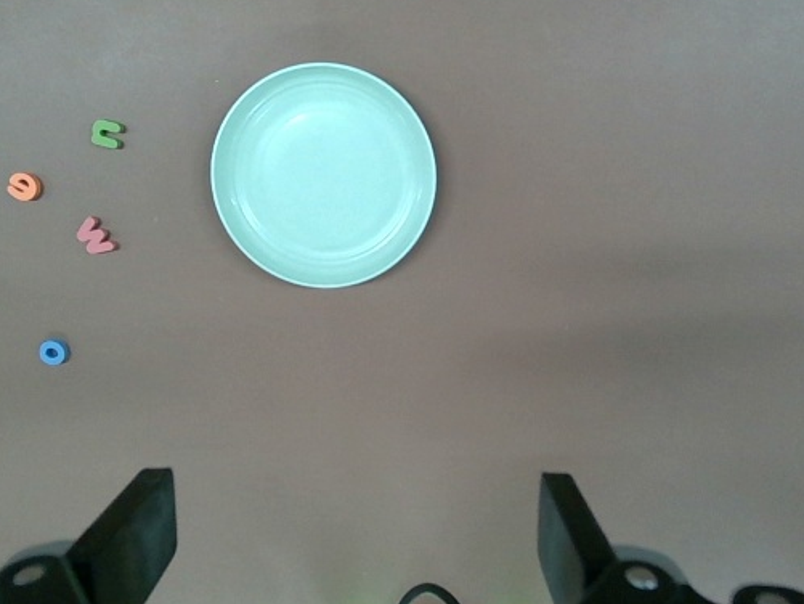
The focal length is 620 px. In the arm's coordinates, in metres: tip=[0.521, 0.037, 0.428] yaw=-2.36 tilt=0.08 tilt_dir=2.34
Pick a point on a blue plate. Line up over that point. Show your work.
Blue plate: at (323, 161)
Spot straight below the gripper: (387, 235)
Offset right in the picture ≈ -0.058 m
Offset up in the picture ≈ 0.068 m
Picture right, in the arm's axes = (cos(yaw), sin(yaw)) = (cos(-2.36), sin(-2.36)) = (-0.710, -0.704)
Picture up, in the arm's axes = (-sin(yaw), cos(yaw)) = (0.704, -0.710)
Move = offset right * picture right + offset up * picture up = -0.058 * (-0.710, -0.704) + 0.068 * (0.704, -0.710) = (0.089, -0.007) m
New position = tip + move = (0.521, 0.037) + (0.089, -0.007) = (0.610, 0.030) m
Length of the move = sqrt(0.089^2 + (-0.007)^2) = 0.089 m
Lined up to begin with (within 0.02 m)? 0.089 >= 0.02, so no
